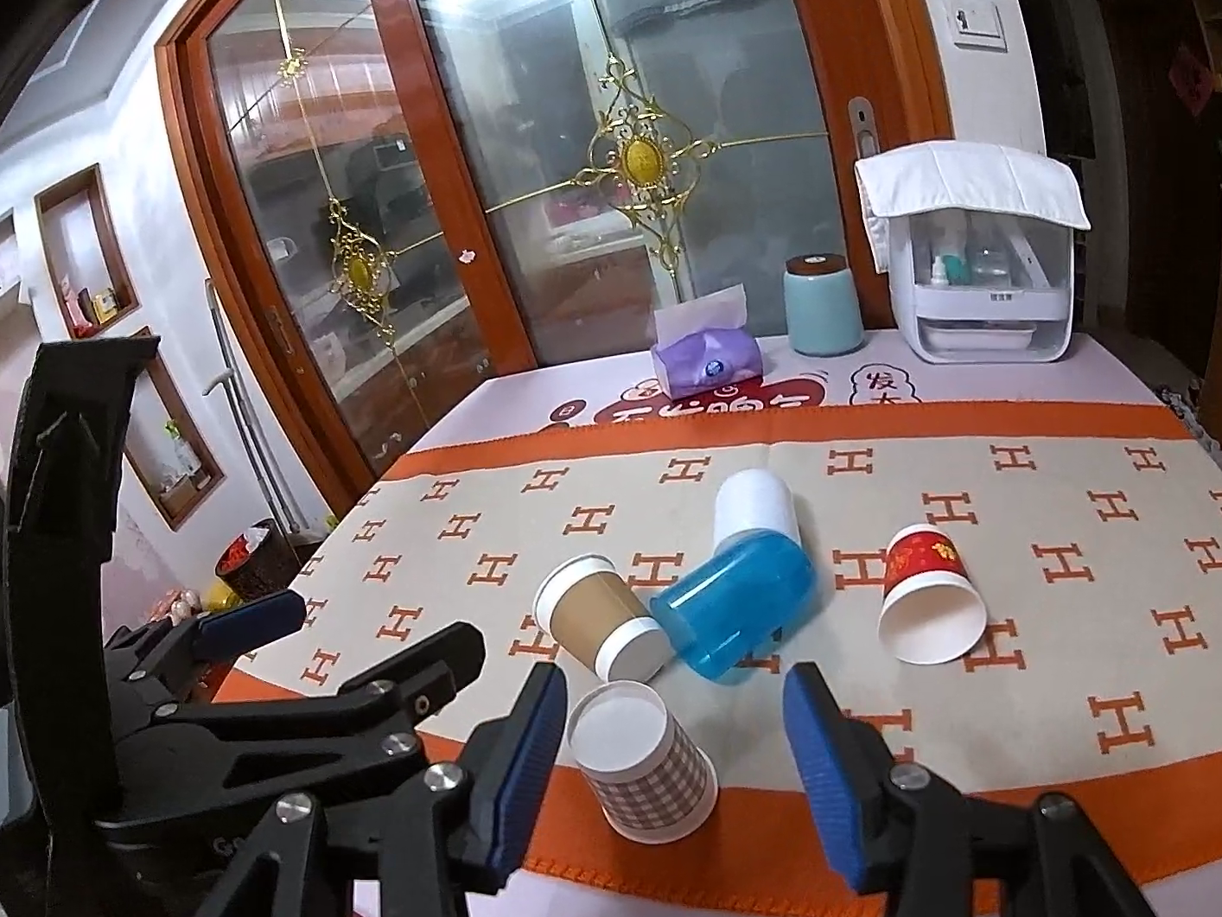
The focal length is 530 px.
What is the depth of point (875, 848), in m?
0.069
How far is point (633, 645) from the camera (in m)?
0.337
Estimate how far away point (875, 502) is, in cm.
45.5
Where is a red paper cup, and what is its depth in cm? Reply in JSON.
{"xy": [933, 618], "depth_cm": 32.1}
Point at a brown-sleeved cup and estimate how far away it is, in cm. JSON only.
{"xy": [588, 610], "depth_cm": 35.4}
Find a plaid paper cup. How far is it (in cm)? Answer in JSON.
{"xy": [651, 778], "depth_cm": 23.8}
